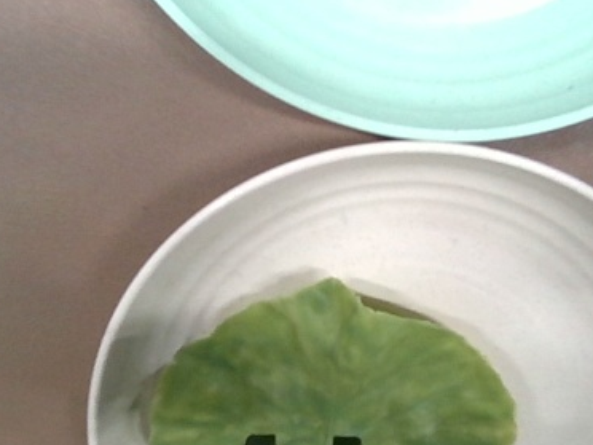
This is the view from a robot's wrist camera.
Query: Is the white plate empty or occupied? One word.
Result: Occupied
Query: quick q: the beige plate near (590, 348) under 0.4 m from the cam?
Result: Yes.
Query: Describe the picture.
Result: A green lettuce leaf sits on a white plate beside a mint-green dish on a brownish surface.
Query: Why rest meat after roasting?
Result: Resting lets the juices redistribute so the meat stays moist when cut.
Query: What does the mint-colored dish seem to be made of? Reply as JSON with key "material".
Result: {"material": "plastic"}
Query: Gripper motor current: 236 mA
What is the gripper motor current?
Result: 236 mA
